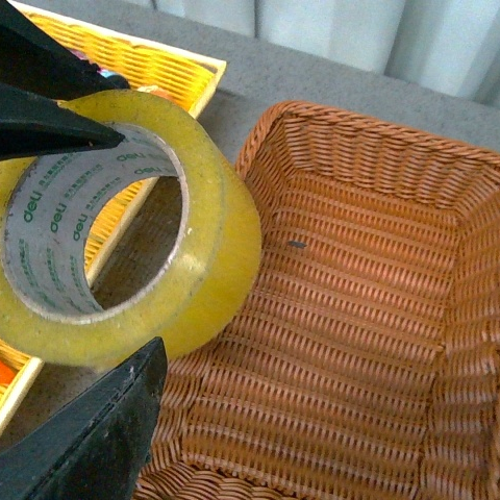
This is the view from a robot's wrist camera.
how far sideways is the basket @ (x=380, y=313) from the tool tip
(Unit: inches)
Answer:
2.4 inches right
Gripper needs to go left or right to reach the tape @ (x=214, y=259)?
Answer:
Left
Work out how far the basket @ (x=380, y=313) is from the camera's viewpoint. (Unit: inches)
Answer:
13.6 inches
From the fingertips, how far forward (along the gripper axis) is the tape @ (x=214, y=259), in inches?
Answer:
2.0 inches
